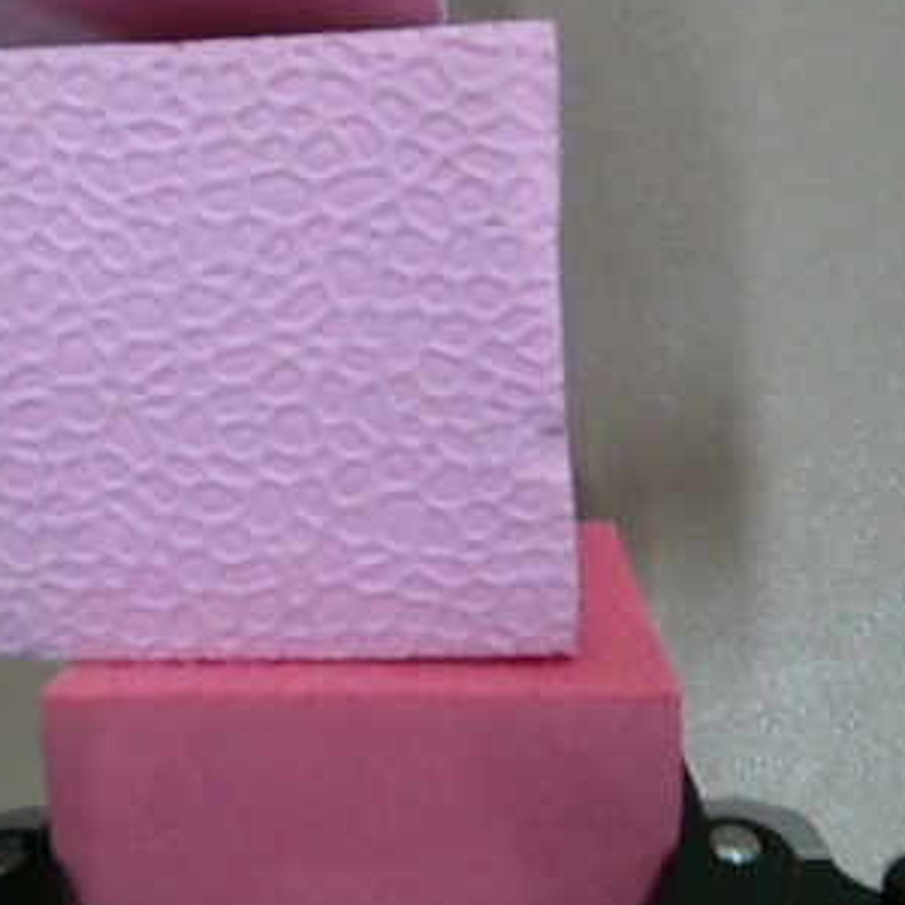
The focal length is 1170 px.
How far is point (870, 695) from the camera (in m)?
0.169
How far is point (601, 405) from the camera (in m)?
0.167
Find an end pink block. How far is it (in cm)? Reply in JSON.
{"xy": [357, 843], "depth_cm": 10.5}
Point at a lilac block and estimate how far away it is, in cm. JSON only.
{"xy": [257, 266], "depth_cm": 10.7}
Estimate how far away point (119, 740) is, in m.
0.104
